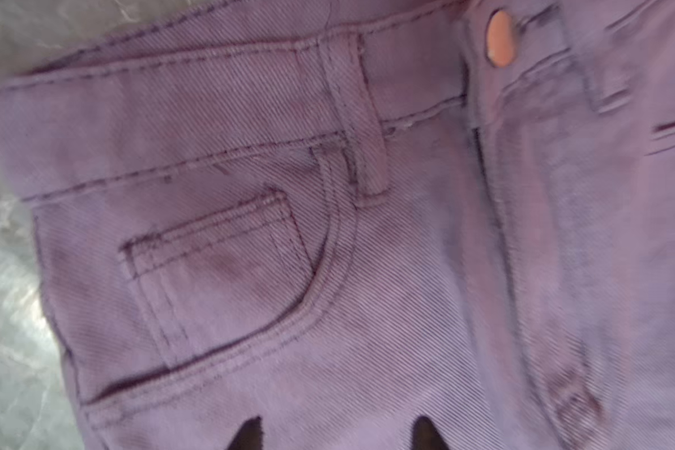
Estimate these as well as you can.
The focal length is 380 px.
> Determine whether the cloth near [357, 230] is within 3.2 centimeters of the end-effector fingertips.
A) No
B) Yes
A)
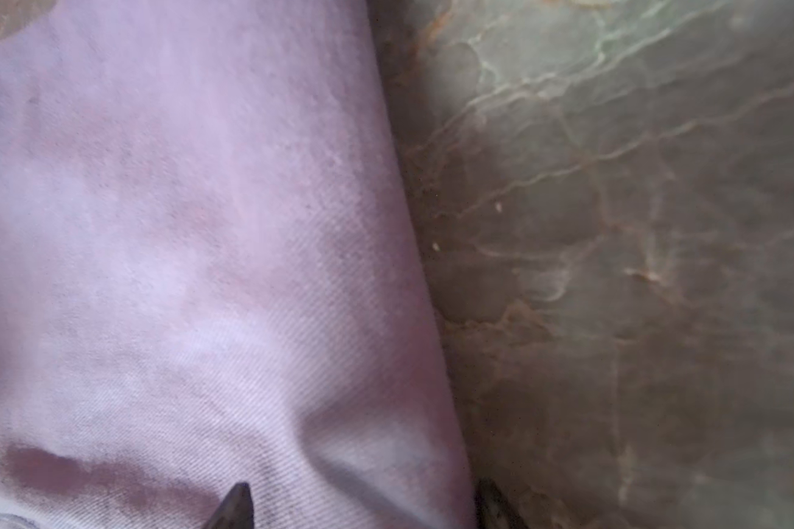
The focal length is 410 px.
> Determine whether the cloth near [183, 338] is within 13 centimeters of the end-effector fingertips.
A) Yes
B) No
A)
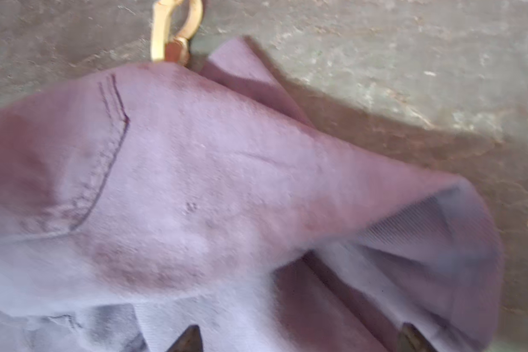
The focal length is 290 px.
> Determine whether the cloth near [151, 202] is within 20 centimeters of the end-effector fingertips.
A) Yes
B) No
A)
